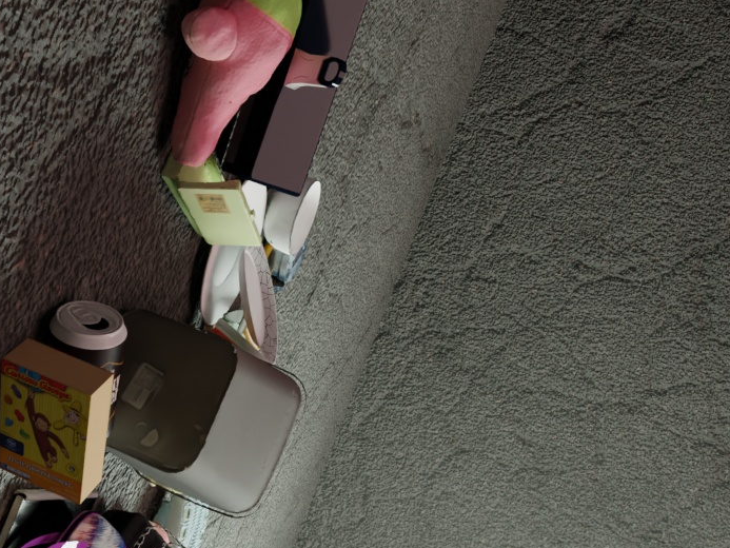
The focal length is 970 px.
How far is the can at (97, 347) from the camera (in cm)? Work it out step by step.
Edges: (54, 310), (119, 387)
Physical size ≈ 9.5 cm
Size in the image = √((119 − 54)² + (387 − 310)²) = 101 px
Depth = focal length × physical size / size in the image = 970 × 9.5 / 101 = 91.2 cm
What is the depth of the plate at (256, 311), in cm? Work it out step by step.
Edges: (254, 246), (271, 363)
Physical size ≈ 16.1 cm
Size in the image = √((271 − 254)² + (363 − 246)²) = 118 px
Depth = focal length × physical size / size in the image = 970 × 16.1 / 118 = 132.3 cm
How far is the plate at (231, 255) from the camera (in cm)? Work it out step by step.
Edges: (264, 187), (204, 321)
Physical size ≈ 19.6 cm
Size in the image = √((264 − 204)² + (321 − 187)²) = 147 px
Depth = focal length × physical size / size in the image = 970 × 19.6 / 147 = 129.3 cm
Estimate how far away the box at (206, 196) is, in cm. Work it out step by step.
Edges: (169, 158), (261, 245)
Physical size ≈ 14.1 cm
Size in the image = √((261 − 169)² + (245 − 158)²) = 127 px
Depth = focal length × physical size / size in the image = 970 × 14.1 / 127 = 107.7 cm
